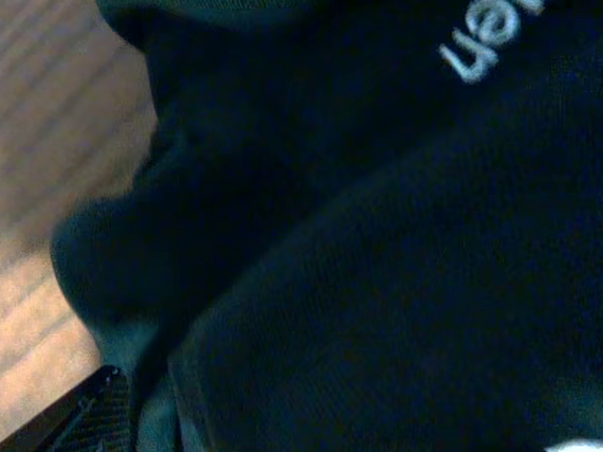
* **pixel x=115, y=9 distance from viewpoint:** 14cm
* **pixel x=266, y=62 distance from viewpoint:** 13cm
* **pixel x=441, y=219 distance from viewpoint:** 10cm
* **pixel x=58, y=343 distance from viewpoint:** 15cm
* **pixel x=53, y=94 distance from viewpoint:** 14cm
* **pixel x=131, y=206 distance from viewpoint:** 13cm
